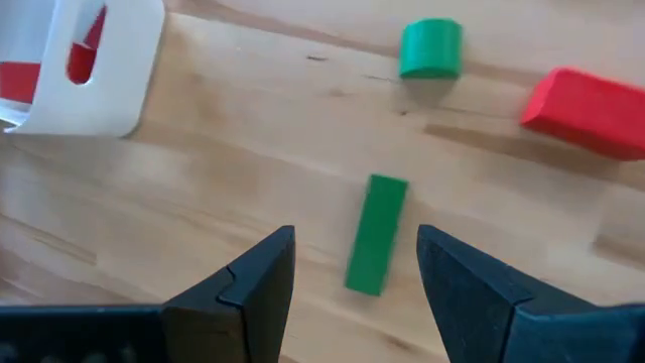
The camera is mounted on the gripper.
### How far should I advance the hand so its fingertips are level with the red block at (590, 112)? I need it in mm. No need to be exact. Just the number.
74

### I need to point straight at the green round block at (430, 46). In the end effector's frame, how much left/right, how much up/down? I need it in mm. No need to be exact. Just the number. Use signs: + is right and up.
50, 63

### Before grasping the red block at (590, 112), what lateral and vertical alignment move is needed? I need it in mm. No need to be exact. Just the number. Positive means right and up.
124, 30

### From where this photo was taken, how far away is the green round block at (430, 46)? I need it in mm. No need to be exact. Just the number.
197

